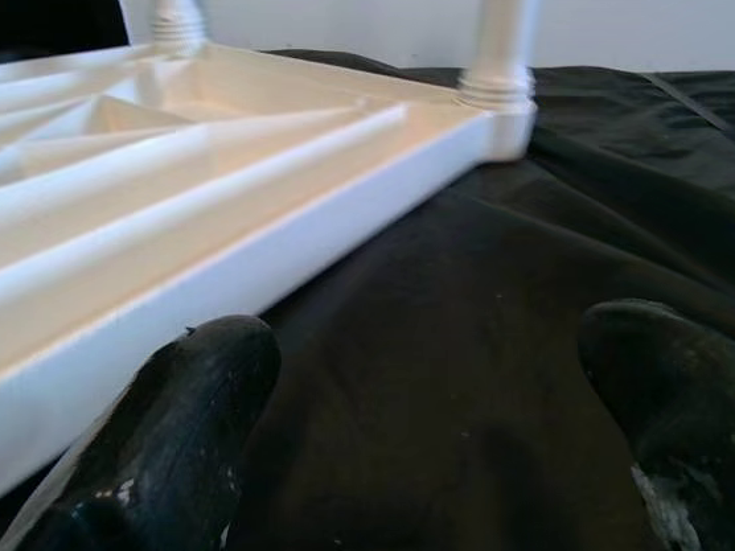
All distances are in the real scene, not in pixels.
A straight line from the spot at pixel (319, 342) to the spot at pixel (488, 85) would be 18cm long.
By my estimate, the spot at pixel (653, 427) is 8cm from the camera.
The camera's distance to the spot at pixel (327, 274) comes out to 21cm.
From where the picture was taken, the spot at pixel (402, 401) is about 16cm away.
